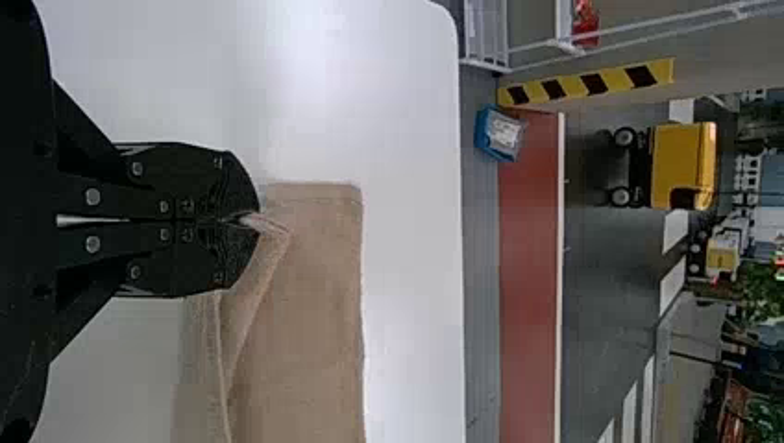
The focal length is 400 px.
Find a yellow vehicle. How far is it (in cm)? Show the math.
Pixel: (673, 148)
Edge pixels: (662, 206), (665, 123)
Apparent size = √((665 − 662)² + (206 − 123)²) = 83 px
Real size ≈ 70.8 cm
Depth = focal length × real size ÷ apparent size = 400 × 70.8 ÷ 83 = 341.2 cm
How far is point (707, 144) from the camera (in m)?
3.20
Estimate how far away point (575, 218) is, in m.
3.21
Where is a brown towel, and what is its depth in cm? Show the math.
Pixel: (270, 390)
Edge pixels: (187, 313), (359, 313)
Apparent size = 359 − 187 = 172 px
Real size ≈ 18.0 cm
Depth = focal length × real size ÷ apparent size = 400 × 18.0 ÷ 172 = 41.9 cm
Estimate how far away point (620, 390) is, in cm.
443.0
